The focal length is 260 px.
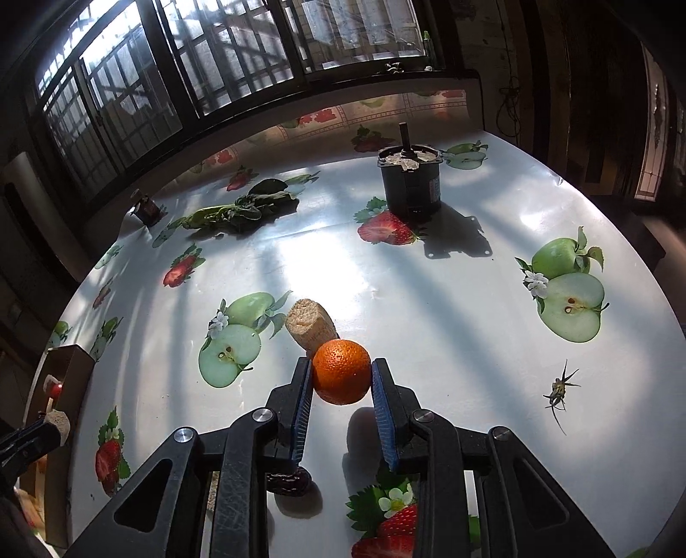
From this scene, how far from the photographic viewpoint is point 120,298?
0.318 meters

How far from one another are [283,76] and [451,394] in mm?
1366

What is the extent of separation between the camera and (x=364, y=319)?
0.182 m

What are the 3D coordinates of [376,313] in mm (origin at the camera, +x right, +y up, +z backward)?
(26, -12, -183)

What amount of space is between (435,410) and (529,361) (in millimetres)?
68

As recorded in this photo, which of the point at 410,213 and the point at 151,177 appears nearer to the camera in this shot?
the point at 410,213

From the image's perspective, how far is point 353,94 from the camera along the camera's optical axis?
2.777ft

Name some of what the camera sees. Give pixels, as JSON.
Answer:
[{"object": "barred window", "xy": [239, 72]}]

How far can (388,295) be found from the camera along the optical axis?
19.1 cm

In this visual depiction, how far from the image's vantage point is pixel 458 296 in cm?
17.4

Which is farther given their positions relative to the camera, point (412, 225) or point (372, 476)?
point (412, 225)

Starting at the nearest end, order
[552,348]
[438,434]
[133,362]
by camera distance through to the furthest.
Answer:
[438,434], [552,348], [133,362]

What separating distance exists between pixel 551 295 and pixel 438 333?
95 millimetres

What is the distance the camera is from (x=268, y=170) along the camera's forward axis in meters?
0.463

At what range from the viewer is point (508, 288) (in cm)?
16.5

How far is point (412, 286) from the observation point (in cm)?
19.1

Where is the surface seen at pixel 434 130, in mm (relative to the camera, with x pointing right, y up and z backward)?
(175, 302, -389)

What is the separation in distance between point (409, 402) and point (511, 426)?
0.255 feet
